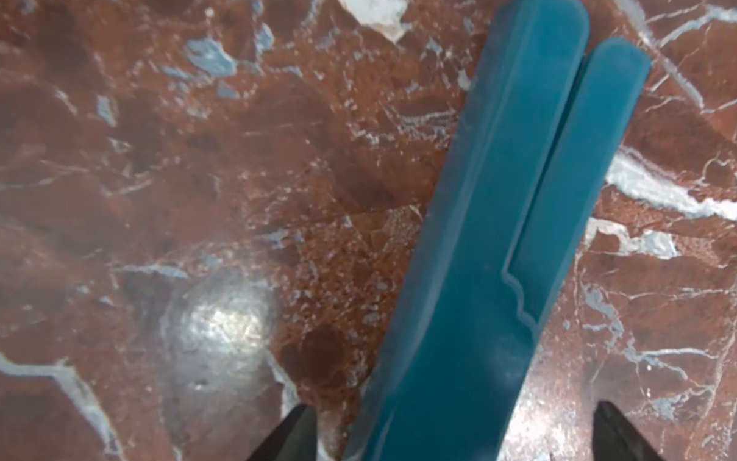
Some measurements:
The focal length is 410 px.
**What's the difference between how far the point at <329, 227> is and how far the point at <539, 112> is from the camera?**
31 mm

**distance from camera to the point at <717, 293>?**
117 mm

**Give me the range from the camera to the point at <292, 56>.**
104 mm

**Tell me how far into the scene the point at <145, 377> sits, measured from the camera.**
119 mm

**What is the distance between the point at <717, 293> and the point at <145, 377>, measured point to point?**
168 mm

